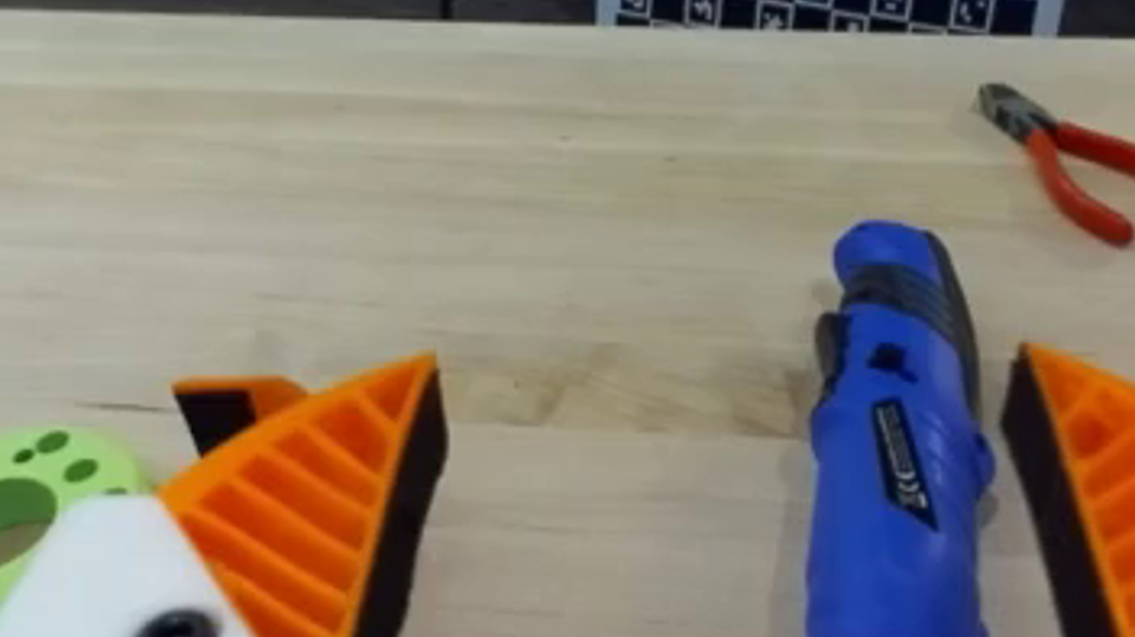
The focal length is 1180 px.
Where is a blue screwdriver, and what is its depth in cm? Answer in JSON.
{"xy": [894, 619], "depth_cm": 29.4}
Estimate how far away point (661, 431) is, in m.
0.41
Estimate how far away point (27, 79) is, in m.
0.61
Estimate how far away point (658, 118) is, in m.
0.57
